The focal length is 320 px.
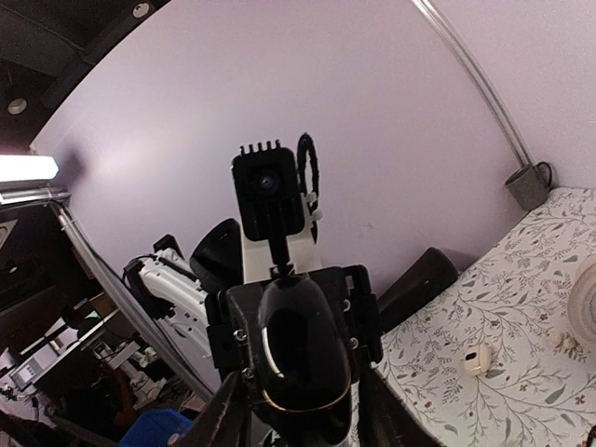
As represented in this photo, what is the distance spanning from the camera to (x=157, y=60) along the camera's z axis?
0.63 meters

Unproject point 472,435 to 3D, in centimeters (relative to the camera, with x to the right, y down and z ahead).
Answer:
(22.3, 27.5, 30.3)

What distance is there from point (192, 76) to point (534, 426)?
2.833 feet

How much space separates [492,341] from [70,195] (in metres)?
0.97

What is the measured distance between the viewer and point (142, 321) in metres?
0.70

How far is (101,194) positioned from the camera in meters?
0.67

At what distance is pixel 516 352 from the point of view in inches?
14.42

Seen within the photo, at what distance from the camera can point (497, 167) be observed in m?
0.68

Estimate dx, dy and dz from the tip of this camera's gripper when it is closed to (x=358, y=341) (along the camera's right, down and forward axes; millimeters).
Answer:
(33, 17, 80)

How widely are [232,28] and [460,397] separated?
2.745ft

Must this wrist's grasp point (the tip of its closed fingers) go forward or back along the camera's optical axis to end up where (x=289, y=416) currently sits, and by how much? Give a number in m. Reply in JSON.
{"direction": "back", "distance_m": 0.021}

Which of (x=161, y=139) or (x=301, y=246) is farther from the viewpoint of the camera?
(x=161, y=139)

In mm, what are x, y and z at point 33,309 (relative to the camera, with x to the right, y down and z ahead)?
(-3860, 1280, 3375)

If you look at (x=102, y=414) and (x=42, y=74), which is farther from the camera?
(x=42, y=74)

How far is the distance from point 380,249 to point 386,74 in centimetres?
39.8

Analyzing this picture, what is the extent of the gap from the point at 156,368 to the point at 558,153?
1.60 metres

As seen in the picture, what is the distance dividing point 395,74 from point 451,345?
1.889 ft

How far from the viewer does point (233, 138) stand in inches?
26.15

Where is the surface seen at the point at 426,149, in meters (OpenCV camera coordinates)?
(0.292, -0.165, 0.675)

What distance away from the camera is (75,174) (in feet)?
2.18

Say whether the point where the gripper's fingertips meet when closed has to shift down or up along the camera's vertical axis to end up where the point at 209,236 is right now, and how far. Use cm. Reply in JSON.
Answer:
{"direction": "up", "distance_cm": 4.0}

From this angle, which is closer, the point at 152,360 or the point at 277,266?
the point at 277,266

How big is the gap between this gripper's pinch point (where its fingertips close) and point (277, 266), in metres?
0.10

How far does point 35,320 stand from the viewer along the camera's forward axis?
3.26 m

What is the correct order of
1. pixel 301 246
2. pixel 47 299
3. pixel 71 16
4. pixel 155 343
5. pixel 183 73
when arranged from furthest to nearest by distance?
pixel 47 299, pixel 71 16, pixel 155 343, pixel 183 73, pixel 301 246

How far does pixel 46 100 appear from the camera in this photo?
2.10 m

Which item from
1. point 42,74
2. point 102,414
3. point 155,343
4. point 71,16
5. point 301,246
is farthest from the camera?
point 42,74
